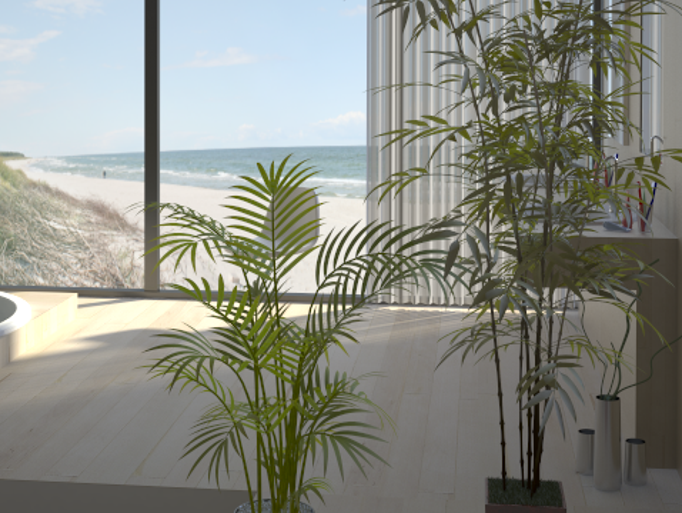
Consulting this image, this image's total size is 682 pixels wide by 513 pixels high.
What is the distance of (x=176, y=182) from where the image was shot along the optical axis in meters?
17.3

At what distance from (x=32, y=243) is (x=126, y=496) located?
43.2 feet

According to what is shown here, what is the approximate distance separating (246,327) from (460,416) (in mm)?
1727

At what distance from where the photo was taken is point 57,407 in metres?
5.06

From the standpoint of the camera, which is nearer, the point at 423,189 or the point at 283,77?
the point at 423,189

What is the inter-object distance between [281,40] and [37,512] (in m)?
13.4

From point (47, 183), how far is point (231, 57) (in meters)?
2.98

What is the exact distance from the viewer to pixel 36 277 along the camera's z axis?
17.0 metres

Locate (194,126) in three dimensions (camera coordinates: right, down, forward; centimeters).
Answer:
(-200, -177, 1720)

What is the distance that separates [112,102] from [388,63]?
10.8 metres

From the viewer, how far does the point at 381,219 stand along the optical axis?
692 centimetres

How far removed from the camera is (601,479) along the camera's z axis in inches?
165

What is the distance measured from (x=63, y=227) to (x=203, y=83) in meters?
2.69

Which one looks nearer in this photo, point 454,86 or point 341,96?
point 454,86

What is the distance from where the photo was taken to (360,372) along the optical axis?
563cm

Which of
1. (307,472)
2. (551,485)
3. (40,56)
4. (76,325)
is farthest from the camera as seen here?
(40,56)

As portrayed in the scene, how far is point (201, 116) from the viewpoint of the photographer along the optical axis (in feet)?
56.4

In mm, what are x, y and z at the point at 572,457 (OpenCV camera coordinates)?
(796, 681, 4509)

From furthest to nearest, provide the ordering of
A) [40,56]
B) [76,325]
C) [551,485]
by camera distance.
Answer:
[40,56] > [76,325] > [551,485]

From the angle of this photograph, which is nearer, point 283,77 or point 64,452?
point 64,452

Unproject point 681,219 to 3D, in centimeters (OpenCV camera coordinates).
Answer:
(112, -13, 420)

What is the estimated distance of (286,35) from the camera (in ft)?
56.0

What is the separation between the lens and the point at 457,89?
266 inches
